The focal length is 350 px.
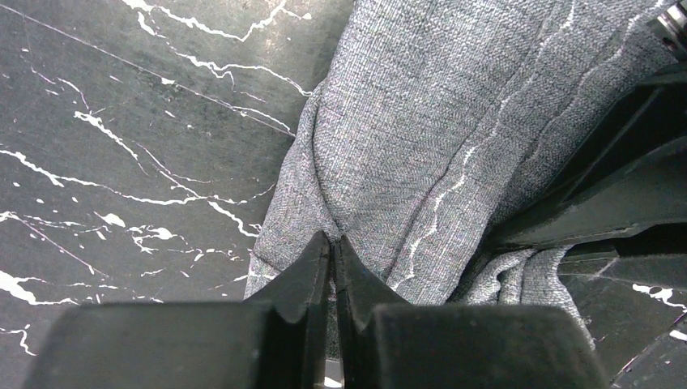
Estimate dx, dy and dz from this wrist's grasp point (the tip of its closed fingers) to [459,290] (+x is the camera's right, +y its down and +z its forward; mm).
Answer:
(56, 23, 3)

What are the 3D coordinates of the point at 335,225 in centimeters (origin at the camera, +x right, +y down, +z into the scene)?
(-0.1, 1.1, 14.1)

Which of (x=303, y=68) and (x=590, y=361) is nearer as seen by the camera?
(x=590, y=361)

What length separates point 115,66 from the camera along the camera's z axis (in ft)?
0.429

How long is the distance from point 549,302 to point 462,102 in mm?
77

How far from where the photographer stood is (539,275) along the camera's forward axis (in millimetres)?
125

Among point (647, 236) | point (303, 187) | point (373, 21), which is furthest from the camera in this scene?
point (303, 187)

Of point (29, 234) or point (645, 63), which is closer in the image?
point (645, 63)

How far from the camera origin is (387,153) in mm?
134

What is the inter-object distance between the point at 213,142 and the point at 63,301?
11.9cm

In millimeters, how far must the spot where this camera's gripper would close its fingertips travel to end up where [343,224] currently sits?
10

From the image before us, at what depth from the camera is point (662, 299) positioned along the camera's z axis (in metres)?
0.196

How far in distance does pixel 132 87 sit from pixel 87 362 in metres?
0.132

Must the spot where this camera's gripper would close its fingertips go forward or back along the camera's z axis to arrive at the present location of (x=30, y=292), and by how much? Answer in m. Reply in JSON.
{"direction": "forward", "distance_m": 0.022}

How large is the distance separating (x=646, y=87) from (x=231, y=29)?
0.145m

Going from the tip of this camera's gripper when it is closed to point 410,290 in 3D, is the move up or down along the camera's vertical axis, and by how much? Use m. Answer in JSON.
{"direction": "down", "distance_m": 0.023}

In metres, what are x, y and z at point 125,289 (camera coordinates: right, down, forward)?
(-0.106, 0.046, 0.173)

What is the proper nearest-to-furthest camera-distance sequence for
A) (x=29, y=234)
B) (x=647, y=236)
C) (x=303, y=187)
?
(x=647, y=236) < (x=303, y=187) < (x=29, y=234)

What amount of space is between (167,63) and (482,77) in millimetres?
117

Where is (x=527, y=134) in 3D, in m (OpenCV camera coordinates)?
(0.073, -0.025, 0.134)

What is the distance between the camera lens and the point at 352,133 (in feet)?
0.429

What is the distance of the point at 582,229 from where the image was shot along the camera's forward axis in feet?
0.350

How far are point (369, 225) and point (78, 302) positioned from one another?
152 mm

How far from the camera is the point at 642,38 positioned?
118 millimetres

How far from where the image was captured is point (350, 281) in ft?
0.302

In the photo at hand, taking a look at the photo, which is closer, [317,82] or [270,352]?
[270,352]

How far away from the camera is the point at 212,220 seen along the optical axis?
16.0cm
